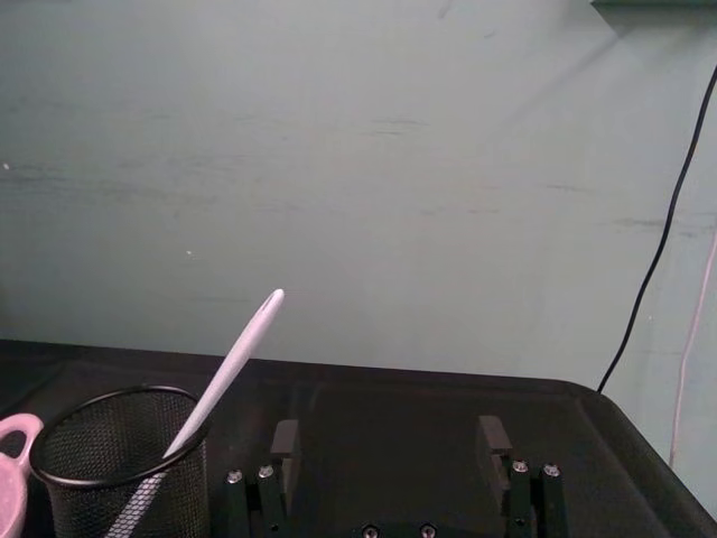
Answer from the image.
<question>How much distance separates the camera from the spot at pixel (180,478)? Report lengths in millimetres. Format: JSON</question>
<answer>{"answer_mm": 234}</answer>
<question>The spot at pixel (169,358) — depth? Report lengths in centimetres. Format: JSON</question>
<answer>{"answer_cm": 51.2}</answer>
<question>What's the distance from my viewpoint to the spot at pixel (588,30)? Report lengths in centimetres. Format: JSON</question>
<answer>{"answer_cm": 67.9}</answer>
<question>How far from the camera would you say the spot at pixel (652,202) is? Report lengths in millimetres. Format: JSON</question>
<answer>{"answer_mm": 752}</answer>
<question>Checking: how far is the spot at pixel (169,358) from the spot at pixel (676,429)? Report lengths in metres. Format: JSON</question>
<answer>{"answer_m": 0.963}</answer>
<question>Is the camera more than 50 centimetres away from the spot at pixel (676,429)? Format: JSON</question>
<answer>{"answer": true}</answer>
